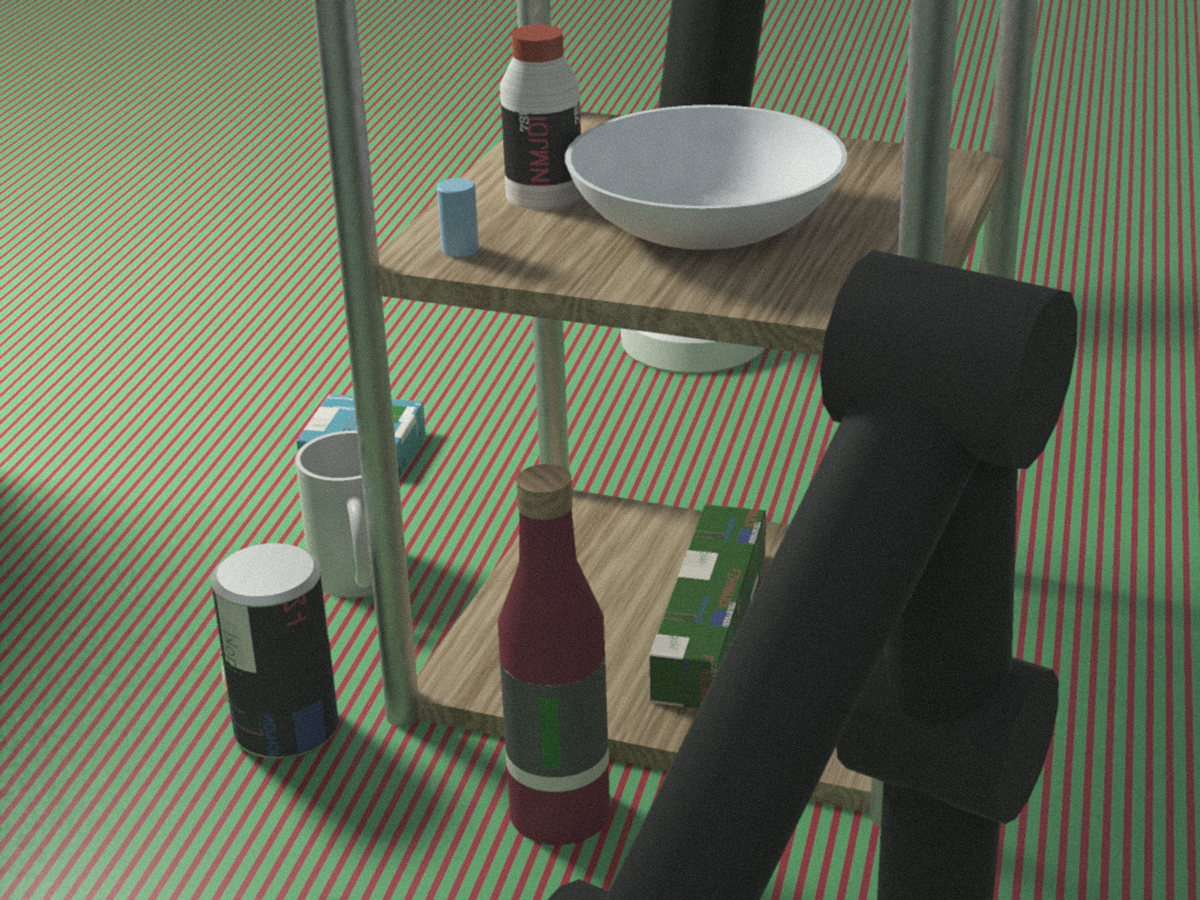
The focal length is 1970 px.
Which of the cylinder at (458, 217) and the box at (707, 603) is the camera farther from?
The box.
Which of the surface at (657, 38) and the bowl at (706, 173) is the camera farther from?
The surface at (657, 38).
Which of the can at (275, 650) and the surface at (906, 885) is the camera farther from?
The can at (275, 650).
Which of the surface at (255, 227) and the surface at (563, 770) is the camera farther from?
The surface at (255, 227).
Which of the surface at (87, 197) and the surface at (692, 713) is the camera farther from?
The surface at (87, 197).
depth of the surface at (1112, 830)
114.7 centimetres.
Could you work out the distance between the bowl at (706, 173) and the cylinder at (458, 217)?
17.0 centimetres.
